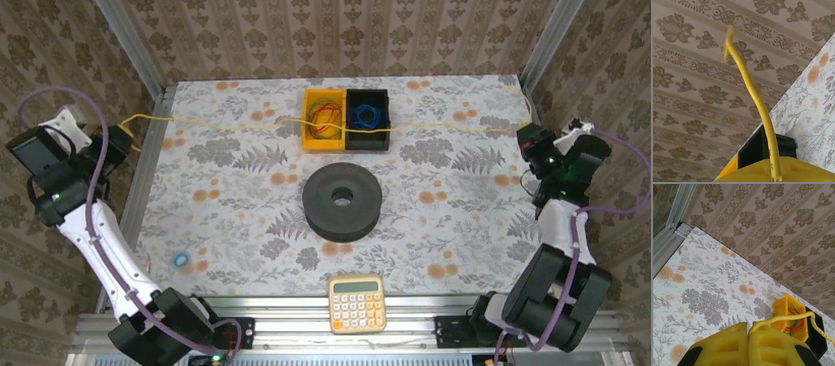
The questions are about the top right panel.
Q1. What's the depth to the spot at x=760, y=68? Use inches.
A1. 22.3 in

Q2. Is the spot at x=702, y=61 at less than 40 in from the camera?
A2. Yes

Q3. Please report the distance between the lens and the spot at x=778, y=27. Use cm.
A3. 49.0 cm

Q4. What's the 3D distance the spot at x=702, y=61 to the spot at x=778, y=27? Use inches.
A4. 7.3 in

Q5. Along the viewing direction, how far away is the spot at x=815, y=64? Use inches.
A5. 20.6 in

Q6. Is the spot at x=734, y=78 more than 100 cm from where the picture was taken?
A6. No

